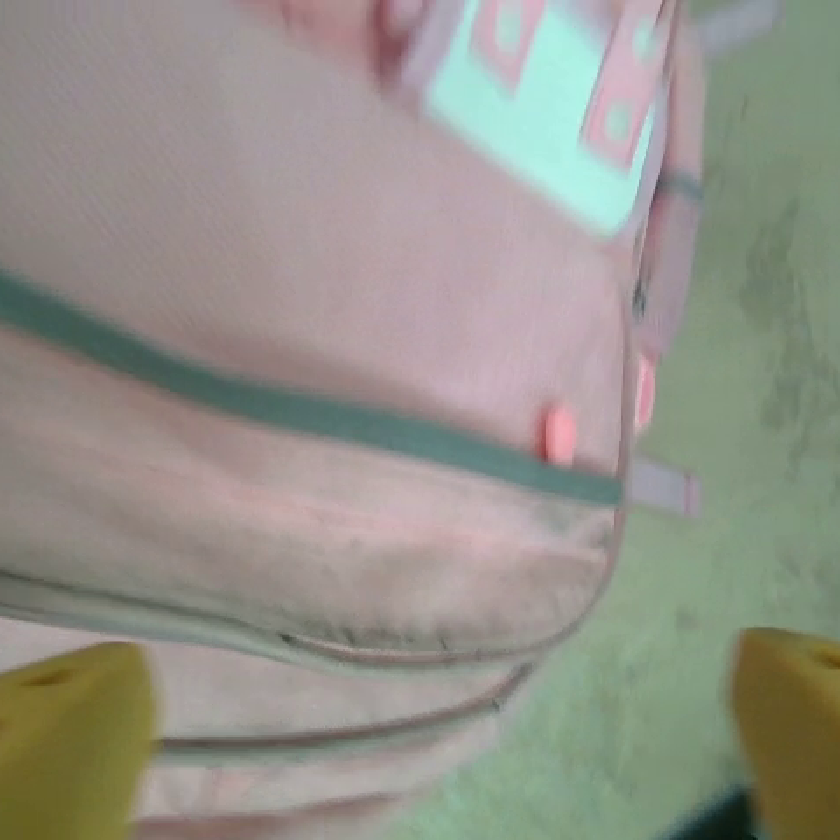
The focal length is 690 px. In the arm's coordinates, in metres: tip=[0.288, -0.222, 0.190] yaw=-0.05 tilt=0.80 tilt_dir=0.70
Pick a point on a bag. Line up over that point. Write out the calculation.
Bag: at (228, 350)
Going straight down, the gripper lands at: (226, 579)
Error right in the picture: about -0.001 m
Error up in the picture: about 0.053 m
Picture right, in the arm's axes = (cos(yaw), sin(yaw)) = (cos(-0.05), sin(-0.05)) = (0.999, -0.050)
Picture up, in the arm's axes = (-sin(yaw), cos(yaw)) = (0.050, 0.999)
Move = error right * picture right + error up * picture up = -0.001 * (0.999, -0.050) + 0.053 * (0.050, 0.999) = (0.002, 0.053) m
Goal = tip + move = (0.288, -0.222) + (0.002, 0.053) = (0.290, -0.169) m
Length of the move = sqrt(0.002^2 + 0.053^2) = 0.053 m
Lined up before the move (within 0.02 m)? 0.053 >= 0.02, so no
